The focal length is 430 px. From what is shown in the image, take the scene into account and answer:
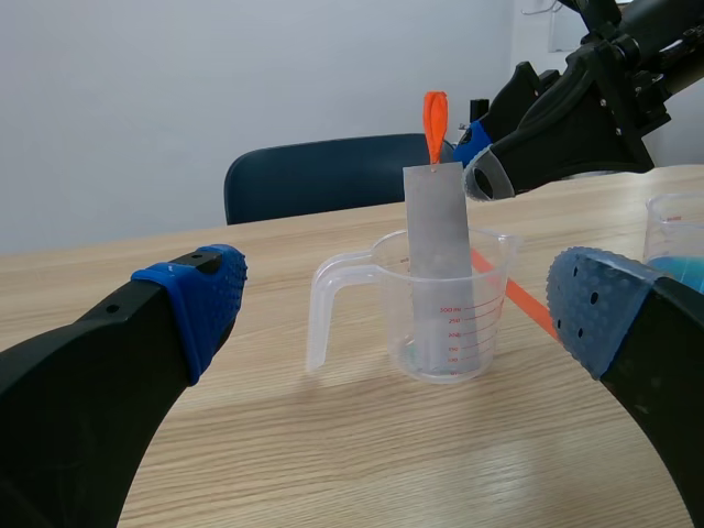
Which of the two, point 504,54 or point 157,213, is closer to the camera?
point 157,213

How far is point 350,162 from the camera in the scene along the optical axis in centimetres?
81.6

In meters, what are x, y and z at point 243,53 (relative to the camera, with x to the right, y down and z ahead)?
(-0.293, -0.572, 1.123)

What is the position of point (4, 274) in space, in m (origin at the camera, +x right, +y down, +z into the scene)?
(-0.428, 0.003, 0.522)

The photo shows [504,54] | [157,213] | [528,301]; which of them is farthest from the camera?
[504,54]

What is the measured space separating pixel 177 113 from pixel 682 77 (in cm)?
104.9

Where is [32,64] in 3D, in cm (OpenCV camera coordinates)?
(-62.4, -40.1, 82.7)

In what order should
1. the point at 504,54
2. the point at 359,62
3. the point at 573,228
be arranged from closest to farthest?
the point at 573,228
the point at 359,62
the point at 504,54

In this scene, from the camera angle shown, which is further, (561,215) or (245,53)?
(245,53)

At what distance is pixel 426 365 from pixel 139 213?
948 millimetres

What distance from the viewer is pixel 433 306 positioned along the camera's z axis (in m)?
0.248

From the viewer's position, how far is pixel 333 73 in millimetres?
1359

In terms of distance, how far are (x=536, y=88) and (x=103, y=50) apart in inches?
37.35

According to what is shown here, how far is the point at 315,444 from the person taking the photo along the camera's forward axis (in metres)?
0.252

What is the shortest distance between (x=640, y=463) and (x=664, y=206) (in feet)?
0.722

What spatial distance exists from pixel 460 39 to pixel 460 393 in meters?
1.899

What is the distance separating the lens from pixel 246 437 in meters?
0.260

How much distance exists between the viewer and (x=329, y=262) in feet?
0.949

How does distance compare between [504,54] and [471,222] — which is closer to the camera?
[471,222]

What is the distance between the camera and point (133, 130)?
97.3cm

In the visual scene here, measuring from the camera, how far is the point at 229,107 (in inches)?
44.27

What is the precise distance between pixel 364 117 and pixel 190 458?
1431 mm

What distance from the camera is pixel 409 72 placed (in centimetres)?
163.1
